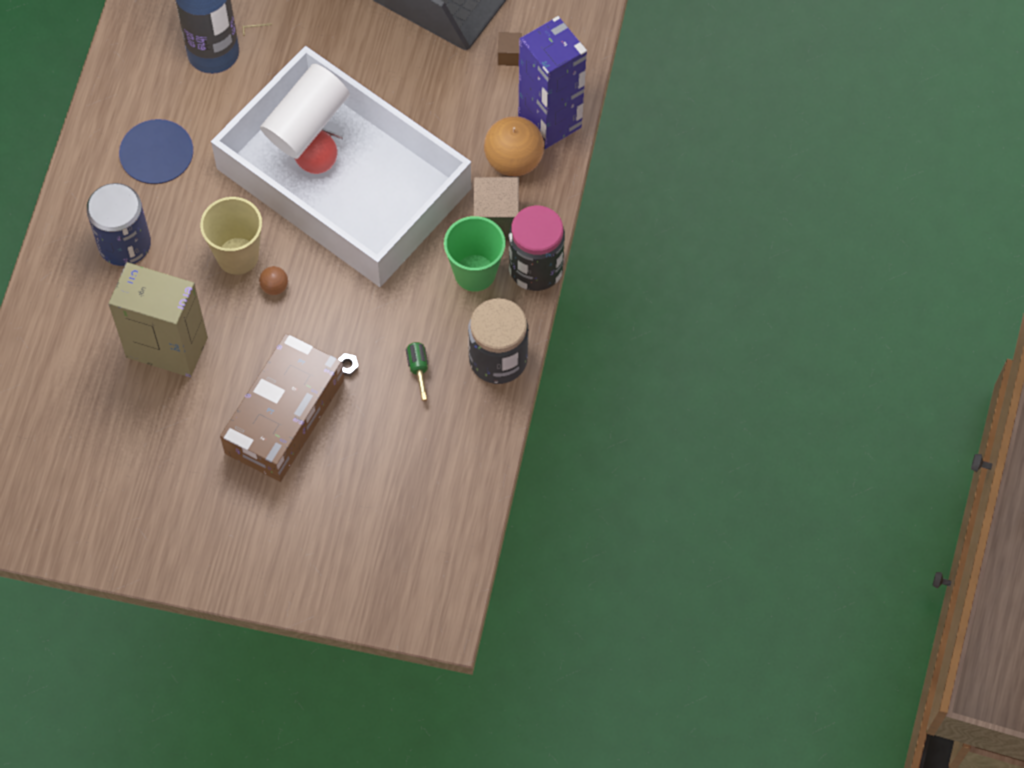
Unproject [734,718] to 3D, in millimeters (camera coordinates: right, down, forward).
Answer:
(364, 548, 3804)

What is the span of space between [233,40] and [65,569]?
0.81 meters

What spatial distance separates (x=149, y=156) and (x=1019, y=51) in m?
1.84

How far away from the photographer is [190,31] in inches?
128.11

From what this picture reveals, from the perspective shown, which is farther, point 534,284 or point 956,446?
point 956,446

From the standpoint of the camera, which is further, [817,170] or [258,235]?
[817,170]

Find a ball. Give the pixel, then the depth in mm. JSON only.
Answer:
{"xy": [273, 280], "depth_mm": 3162}

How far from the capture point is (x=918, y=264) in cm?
416.0

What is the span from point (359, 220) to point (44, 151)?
3.950 feet

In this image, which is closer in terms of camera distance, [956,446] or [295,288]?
[295,288]

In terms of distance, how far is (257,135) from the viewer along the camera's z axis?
329.8cm

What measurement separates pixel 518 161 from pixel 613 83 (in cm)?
113.7

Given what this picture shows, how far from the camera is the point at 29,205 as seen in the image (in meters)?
4.19

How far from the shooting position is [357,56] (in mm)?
3358

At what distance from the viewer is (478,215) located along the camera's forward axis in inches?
124.95

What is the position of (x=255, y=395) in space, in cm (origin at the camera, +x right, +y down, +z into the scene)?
(-33.8, 1.5, 306.4)

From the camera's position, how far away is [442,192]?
3180 mm

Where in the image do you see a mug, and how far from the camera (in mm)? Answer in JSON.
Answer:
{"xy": [305, 111], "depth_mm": 3152}

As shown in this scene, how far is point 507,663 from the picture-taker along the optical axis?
3.84 m
